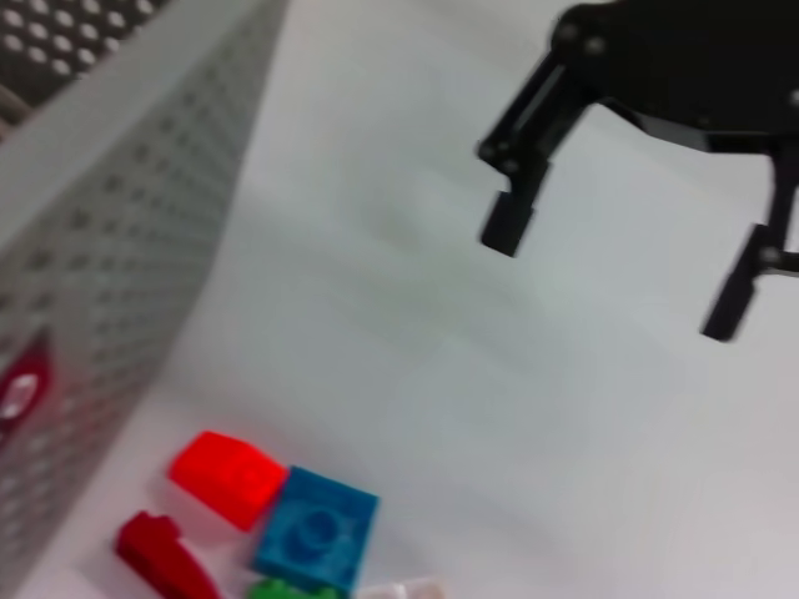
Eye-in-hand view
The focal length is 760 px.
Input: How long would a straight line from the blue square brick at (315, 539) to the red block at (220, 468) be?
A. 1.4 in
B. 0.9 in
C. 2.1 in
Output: A
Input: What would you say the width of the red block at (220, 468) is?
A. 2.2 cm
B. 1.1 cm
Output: A
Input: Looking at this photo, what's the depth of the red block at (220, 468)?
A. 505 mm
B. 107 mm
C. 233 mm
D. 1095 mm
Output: C
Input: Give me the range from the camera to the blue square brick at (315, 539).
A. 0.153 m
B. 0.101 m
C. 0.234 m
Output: C
